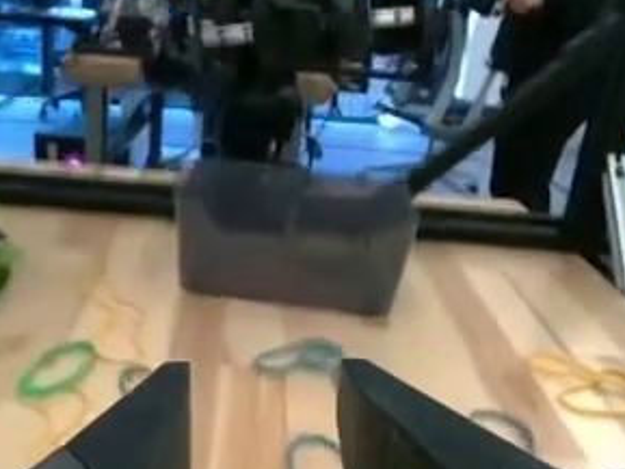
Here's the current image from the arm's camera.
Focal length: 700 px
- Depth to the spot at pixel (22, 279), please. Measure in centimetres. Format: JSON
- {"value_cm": 55.9}
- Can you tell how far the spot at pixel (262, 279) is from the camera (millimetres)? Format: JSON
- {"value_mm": 569}
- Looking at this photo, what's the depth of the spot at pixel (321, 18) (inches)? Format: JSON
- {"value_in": 20.5}
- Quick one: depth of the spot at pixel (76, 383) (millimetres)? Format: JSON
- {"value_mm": 430}
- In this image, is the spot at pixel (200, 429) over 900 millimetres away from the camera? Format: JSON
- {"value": false}
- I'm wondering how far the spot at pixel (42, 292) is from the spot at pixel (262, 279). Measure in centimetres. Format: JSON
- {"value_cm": 18.0}
